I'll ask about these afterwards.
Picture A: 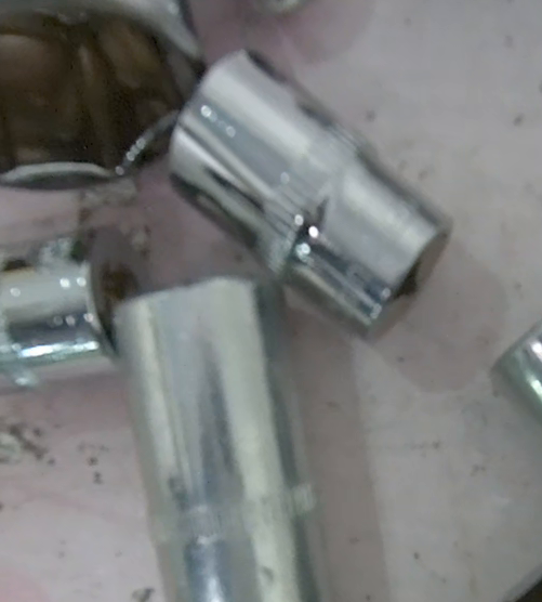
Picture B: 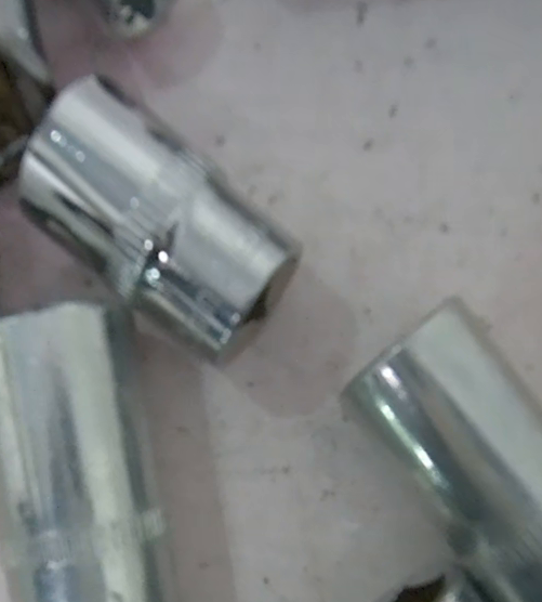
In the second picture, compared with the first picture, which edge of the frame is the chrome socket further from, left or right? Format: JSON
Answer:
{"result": "right"}
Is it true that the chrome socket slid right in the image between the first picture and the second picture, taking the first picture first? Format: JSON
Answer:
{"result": "no"}
